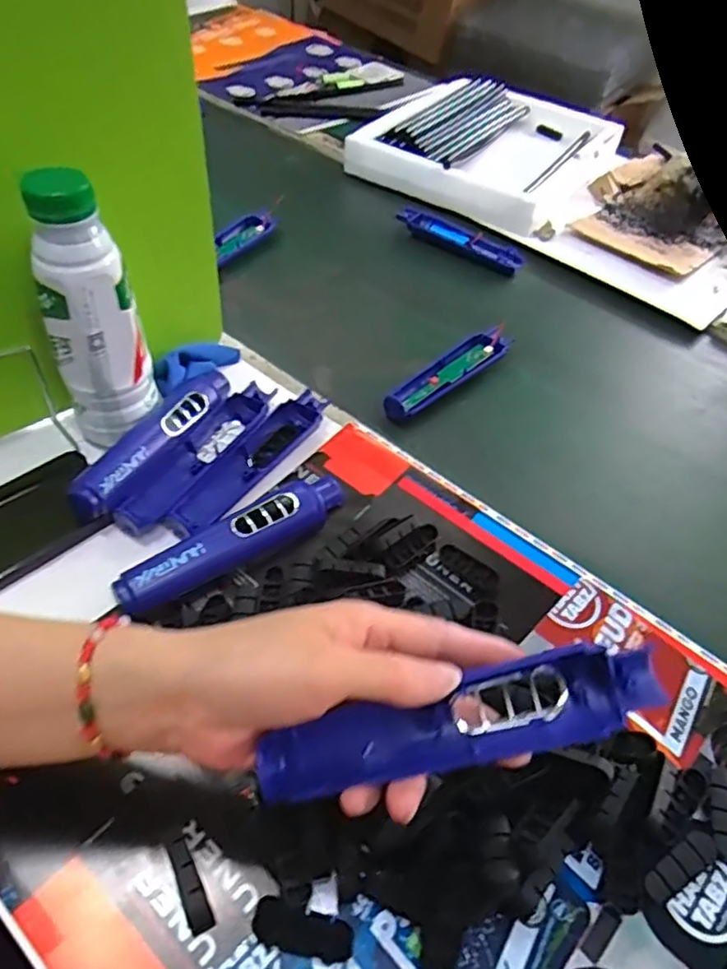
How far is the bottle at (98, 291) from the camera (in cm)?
44.0
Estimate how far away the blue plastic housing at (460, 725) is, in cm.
26.7
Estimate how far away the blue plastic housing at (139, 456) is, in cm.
49.3
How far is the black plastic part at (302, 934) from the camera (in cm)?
29.6
